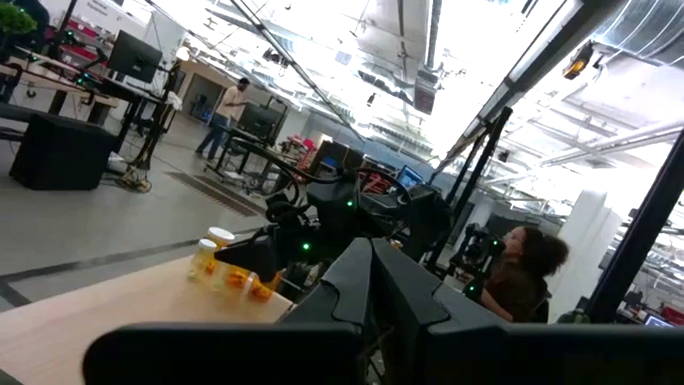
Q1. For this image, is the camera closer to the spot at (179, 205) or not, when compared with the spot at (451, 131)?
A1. yep

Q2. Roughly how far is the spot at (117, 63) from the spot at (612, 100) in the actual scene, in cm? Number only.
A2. 477

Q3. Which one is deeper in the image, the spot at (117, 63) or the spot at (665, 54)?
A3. spot at (117, 63)

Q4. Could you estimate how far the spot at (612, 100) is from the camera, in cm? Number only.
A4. 333

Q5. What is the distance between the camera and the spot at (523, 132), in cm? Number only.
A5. 481

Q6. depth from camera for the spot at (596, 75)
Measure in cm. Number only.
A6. 276

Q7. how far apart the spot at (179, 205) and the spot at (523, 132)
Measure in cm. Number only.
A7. 457

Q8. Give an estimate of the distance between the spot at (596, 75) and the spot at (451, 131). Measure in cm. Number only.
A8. 223

